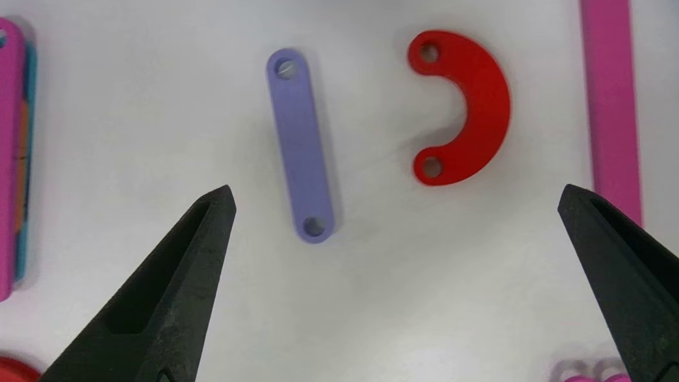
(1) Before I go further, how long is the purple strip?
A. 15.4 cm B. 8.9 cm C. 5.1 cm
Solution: B. 8.9 cm
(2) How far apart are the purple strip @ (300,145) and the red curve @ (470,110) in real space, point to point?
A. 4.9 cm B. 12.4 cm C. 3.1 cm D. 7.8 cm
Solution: D. 7.8 cm
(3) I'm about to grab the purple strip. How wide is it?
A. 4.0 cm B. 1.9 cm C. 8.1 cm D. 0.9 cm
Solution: B. 1.9 cm
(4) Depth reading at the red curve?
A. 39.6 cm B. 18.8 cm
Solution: B. 18.8 cm
